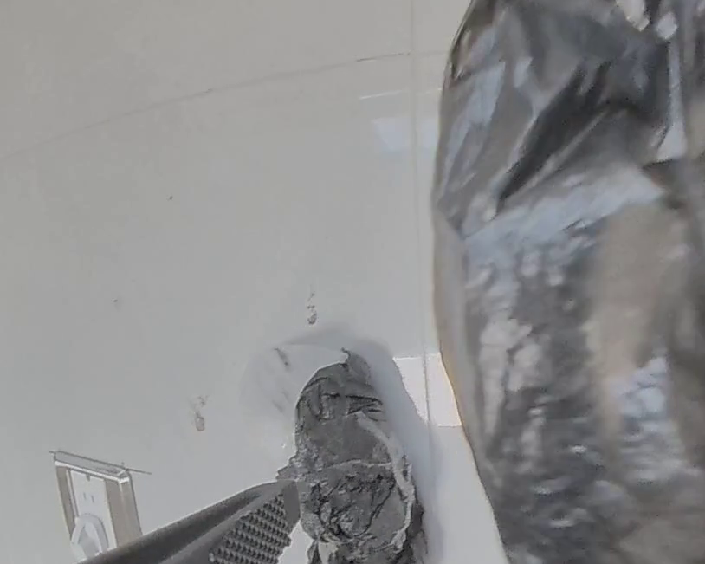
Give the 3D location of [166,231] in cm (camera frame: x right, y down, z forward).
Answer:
(-15.6, -4.0, 37.9)

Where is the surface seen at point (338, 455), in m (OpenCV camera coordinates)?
(-0.010, 0.089, 0.229)

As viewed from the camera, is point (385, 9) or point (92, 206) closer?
point (385, 9)

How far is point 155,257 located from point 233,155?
0.353ft

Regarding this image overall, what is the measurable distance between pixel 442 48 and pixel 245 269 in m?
0.218

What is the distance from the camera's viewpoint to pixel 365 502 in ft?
0.737

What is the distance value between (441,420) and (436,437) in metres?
0.012

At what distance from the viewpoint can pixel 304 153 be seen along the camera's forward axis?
335 mm

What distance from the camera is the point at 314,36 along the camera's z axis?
0.341m

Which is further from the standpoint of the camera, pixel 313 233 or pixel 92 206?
pixel 92 206

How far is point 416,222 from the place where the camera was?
0.301m

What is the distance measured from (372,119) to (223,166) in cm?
12.8

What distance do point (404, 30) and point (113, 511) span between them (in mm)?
489

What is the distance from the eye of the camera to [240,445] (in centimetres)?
34.3

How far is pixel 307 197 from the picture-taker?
332mm

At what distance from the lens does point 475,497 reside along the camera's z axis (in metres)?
0.280

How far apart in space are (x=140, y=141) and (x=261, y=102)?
12.9 centimetres

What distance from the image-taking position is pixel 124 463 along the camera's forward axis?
389 mm

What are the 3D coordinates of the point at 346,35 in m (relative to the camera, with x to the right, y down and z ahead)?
(-0.014, -0.191, 0.331)

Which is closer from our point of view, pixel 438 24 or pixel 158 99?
pixel 438 24

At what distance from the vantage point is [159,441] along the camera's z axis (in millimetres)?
373
